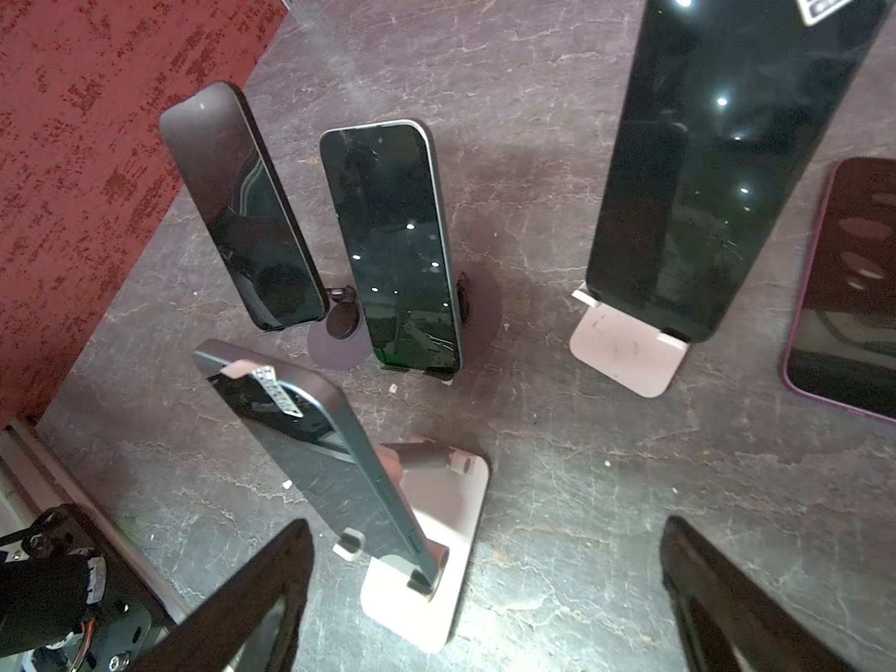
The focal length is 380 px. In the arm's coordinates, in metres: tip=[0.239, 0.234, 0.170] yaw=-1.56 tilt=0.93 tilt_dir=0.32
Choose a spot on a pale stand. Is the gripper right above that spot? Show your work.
Pale stand: at (624, 354)
Going straight down, the gripper lands at: (577, 521)
Offset right in the image ≈ 0.039 m
Offset up in the image ≈ 0.094 m
Image right, in the arm's axes = (cos(yaw), sin(yaw)) = (cos(-1.56), sin(-1.56)) = (0.011, -1.000)
Image up, in the arm's axes = (-sin(yaw), cos(yaw)) = (1.000, 0.011)
Move = offset right × image right + offset up × image up = 0.039 × (0.011, -1.000) + 0.094 × (1.000, 0.011) = (0.094, -0.038) m
Goal = tip + move = (0.239, 0.234) + (0.094, -0.038) = (0.333, 0.196) m
Distance to move = √(0.094² + (-0.038)²) = 0.101 m
Lined up (within 0.02 m)? 0.101 ≥ 0.02, so no
